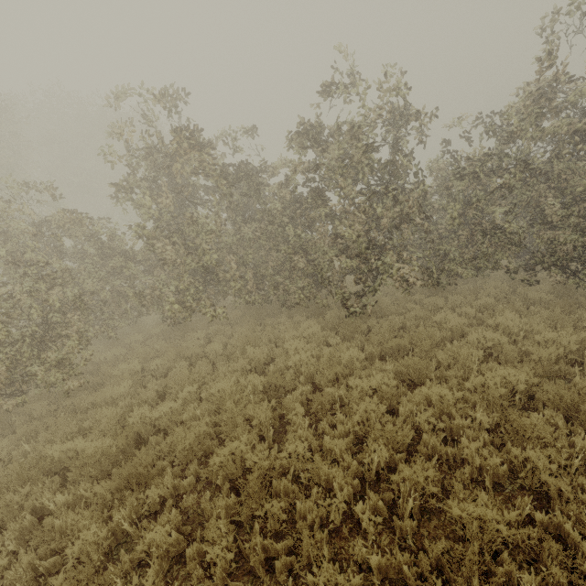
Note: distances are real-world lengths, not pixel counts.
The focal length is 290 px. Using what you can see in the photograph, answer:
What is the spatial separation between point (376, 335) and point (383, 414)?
267 cm

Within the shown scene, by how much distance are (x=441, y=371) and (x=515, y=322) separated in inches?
99.6

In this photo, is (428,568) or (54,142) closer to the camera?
(428,568)

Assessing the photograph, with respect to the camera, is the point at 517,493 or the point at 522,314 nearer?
the point at 517,493

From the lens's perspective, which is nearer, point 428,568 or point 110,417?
point 428,568

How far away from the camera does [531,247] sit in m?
10.6

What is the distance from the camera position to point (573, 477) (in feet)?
12.1

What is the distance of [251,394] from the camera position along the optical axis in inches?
249

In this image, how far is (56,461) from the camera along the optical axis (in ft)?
18.0

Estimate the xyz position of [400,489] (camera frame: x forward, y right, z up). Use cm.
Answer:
(383, 141, -257)

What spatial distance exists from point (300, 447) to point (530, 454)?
3.14 m

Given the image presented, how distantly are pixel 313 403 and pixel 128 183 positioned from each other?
799 centimetres

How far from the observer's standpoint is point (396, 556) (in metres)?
3.31

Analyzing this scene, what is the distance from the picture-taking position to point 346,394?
6.00 meters

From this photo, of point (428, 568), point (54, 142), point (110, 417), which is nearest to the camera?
point (428, 568)

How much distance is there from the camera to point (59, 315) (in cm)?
700

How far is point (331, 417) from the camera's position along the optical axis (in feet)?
18.2

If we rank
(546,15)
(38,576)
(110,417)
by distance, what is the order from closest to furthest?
(38,576), (110,417), (546,15)

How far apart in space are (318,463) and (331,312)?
5377mm

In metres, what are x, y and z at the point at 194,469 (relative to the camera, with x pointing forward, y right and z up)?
(4.93, -1.66, -2.97)

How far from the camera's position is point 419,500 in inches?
157

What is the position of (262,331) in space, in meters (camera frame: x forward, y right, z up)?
(9.70, -1.02, -1.29)

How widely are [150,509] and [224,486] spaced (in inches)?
51.5
